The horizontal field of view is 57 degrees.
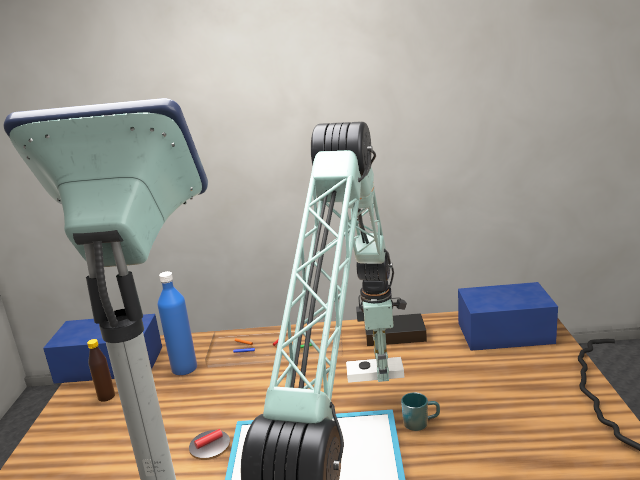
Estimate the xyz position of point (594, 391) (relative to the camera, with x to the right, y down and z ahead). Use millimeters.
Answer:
(843, 465, 1804)

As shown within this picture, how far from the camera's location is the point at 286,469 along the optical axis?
911 millimetres

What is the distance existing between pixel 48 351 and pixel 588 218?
264.7 centimetres

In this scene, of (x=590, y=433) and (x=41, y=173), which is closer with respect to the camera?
(x=41, y=173)

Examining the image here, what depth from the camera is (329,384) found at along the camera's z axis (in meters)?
1.050

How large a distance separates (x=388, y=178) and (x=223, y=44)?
1048 millimetres

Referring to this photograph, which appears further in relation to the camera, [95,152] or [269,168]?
[269,168]

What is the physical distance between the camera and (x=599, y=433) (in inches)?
64.22

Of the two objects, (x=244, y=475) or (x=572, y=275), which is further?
(x=572, y=275)

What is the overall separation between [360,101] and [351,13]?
409mm

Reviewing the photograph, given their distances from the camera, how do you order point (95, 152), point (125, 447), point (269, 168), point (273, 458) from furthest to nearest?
point (269, 168)
point (125, 447)
point (273, 458)
point (95, 152)

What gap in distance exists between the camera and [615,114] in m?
2.922

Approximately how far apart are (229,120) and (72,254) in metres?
1.149

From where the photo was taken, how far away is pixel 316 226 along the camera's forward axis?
1.241 metres

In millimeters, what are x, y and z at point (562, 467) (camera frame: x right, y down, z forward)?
(630, 591, 1527)

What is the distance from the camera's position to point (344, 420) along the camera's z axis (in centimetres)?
177.3

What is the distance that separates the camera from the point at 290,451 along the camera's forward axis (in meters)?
0.919

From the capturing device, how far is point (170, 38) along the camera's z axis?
110.24 inches

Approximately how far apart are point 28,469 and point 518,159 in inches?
98.85

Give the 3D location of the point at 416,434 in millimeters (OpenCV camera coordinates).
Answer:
(279, 562, 1697)

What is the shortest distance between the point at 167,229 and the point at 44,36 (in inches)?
43.08

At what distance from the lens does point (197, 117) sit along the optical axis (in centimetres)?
293.1

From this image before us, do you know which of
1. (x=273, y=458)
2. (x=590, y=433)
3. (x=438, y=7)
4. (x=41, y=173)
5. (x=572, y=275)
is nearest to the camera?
(x=41, y=173)
